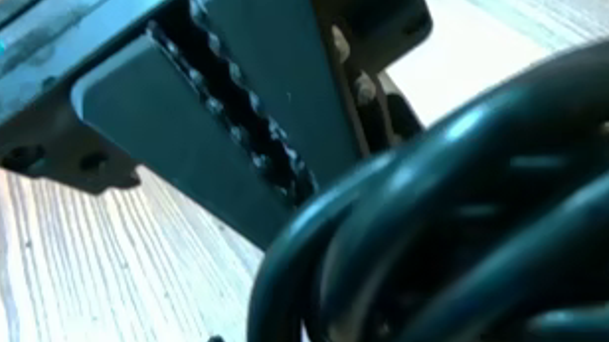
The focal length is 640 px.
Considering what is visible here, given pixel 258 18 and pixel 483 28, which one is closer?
pixel 258 18

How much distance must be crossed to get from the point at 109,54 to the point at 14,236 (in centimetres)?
44.2

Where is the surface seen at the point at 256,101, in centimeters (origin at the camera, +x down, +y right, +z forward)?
(-1.3, -0.8, 12.0)

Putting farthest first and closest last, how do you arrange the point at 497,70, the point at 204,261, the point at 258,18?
the point at 204,261
the point at 497,70
the point at 258,18

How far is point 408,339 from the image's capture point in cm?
7.3

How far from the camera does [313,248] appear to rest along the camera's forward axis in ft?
0.26

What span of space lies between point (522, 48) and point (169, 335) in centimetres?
28.2

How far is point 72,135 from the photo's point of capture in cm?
13.8

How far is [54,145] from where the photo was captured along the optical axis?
13.8cm

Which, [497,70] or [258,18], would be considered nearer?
[258,18]

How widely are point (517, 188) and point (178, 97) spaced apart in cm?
7.3

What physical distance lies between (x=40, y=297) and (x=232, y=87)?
1.313ft

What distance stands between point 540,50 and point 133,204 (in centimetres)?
30.0

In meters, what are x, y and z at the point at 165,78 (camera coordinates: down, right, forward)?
(-0.017, -0.024, 0.120)

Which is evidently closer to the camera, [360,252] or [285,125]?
[360,252]

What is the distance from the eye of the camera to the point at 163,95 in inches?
4.75

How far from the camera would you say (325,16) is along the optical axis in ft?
0.40

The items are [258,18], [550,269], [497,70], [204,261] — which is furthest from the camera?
[204,261]

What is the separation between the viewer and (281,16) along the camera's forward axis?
115 mm

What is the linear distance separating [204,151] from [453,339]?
0.07m

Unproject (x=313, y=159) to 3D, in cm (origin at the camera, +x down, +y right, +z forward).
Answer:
(-0.2, 0.2, 11.6)

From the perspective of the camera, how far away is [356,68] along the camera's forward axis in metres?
0.16

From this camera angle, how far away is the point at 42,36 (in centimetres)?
13.0
